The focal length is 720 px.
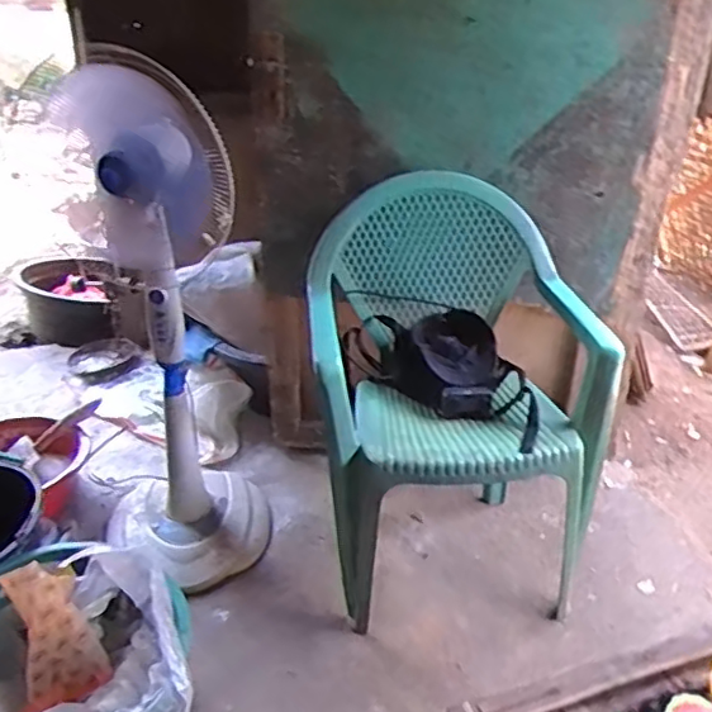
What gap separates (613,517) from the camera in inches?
69.62

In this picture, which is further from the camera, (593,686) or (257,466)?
(257,466)

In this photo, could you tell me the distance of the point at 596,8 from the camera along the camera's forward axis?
1.417 meters

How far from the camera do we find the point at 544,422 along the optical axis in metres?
1.386

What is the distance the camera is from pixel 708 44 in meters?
1.516

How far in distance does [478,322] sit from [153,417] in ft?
3.543

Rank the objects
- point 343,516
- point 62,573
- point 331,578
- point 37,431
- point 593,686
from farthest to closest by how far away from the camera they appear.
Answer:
1. point 37,431
2. point 331,578
3. point 343,516
4. point 62,573
5. point 593,686

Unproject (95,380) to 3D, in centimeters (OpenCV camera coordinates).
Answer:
(-83.3, 7.9, 230.4)

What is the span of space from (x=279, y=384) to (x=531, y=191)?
822 millimetres

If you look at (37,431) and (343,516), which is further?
(37,431)

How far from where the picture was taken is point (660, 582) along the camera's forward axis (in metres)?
1.573

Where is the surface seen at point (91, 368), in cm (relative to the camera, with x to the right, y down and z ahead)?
(-85.4, 3.9, 232.9)

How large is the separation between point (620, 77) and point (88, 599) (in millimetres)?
1453

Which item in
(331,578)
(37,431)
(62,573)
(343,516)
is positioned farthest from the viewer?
(37,431)

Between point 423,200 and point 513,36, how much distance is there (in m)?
0.369

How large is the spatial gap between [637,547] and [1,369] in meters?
1.938

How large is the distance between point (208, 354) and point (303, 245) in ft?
1.337

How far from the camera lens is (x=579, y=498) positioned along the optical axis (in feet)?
4.486

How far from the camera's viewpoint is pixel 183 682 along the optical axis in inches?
42.29

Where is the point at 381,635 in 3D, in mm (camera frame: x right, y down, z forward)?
(53, 573, 1477)

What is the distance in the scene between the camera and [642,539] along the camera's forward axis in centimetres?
169.6

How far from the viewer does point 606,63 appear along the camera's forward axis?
1.474m

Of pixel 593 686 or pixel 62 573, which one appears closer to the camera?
pixel 593 686
